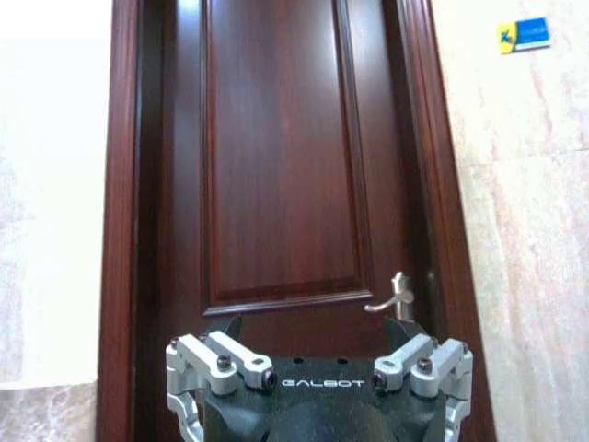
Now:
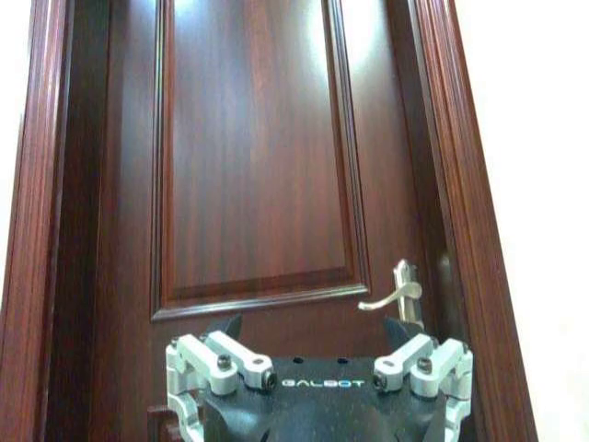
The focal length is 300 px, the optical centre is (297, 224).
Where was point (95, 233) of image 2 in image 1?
[156, 246]
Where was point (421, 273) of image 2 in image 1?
[414, 283]
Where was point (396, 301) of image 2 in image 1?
[394, 305]
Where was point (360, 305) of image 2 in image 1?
[365, 307]
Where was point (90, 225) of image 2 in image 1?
[153, 240]
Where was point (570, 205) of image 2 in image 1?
[525, 236]
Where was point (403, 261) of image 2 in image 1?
[400, 273]
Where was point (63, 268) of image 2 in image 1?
[139, 275]
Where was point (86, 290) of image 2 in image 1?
[152, 291]
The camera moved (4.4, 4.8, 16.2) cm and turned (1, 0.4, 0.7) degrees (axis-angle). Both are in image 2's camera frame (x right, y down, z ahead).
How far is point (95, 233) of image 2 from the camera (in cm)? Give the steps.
Match in image 1: (156, 246)
Lens distortion: small
With the camera's turn undone = (156, 246) rotated by (-1, -0.4, -0.7) degrees = (154, 253)
Parallax in x = 154 - 95 = 59 px
Pixels from centre = 154 - 297 = -143 px
Depth = (focal length · move right - pixels from centre · move ahead) / parallax = (300 · 4.4 - (-143) · 16.2) / 59 = (1320 - (-2316.6)) / 59 = 3636.6 / 59 = 61.6 cm
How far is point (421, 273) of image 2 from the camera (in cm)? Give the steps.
Match in image 1: (414, 283)
Lens distortion: small, but non-square pixels can throw off triangulation
Depth by eye ≈ 58.2 cm
